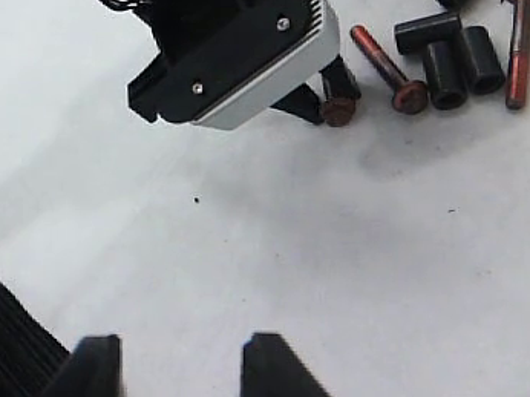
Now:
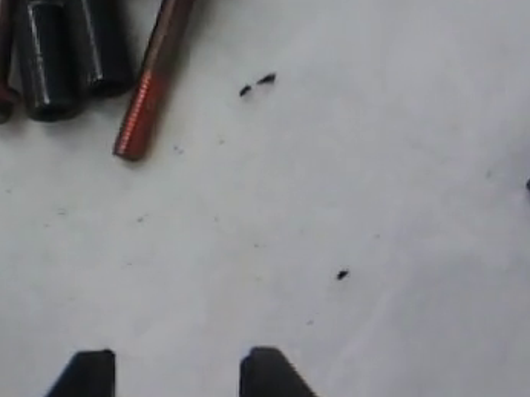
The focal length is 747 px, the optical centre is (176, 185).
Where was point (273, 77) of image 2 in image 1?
out of view
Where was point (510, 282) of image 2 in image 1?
out of view
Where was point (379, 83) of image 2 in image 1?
out of view
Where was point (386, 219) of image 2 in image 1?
out of view
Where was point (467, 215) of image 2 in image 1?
out of view
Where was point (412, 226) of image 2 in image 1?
out of view
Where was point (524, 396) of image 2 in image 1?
out of view
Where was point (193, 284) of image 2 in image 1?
out of view
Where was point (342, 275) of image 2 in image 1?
out of view
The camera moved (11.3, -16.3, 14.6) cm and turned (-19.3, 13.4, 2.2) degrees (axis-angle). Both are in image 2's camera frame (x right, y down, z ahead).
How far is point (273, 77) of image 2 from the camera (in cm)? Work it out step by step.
Same point in image 1: out of view, so can't triangulate
Estimated depth ≈ 21.3 cm
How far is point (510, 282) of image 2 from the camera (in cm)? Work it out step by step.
Same point in image 1: out of view, so can't triangulate
Estimated depth ≈ 19.0 cm
